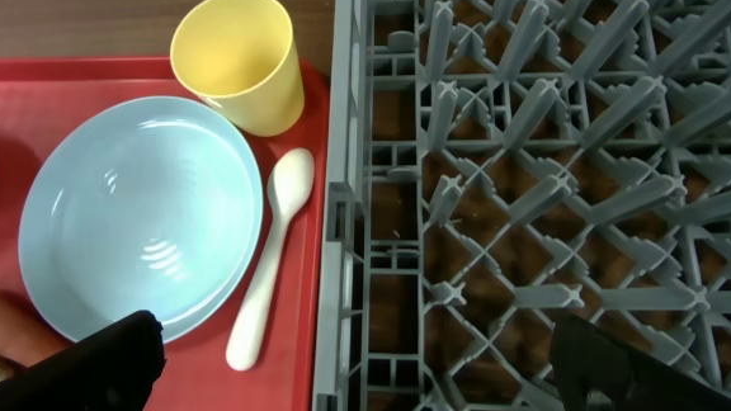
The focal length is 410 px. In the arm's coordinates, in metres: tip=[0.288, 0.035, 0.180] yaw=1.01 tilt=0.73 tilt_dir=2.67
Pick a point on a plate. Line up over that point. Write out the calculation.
Plate: pixel (141, 213)
Spot straight below the gripper: (378, 316)
Gap right in the image ≈ -0.178 m
Gap up in the image ≈ 0.073 m
Image right, in the arm's axes = (cos(yaw), sin(yaw)) = (cos(1.01), sin(1.01)) = (0.532, 0.847)
Image up, in the arm's axes = (-sin(yaw), cos(yaw)) = (-0.847, 0.532)
Move = gap right * image right + gap up * image up = -0.178 * (0.532, 0.847) + 0.073 * (-0.847, 0.532) = (-0.157, -0.112) m
New position = tip + move = (0.288, 0.035) + (-0.157, -0.112) = (0.131, -0.077) m
Length of the move = sqrt((-0.157)^2 + (-0.112)^2) = 0.193 m
Already lined up (within 0.02 m)? 0.193 >= 0.02, so no
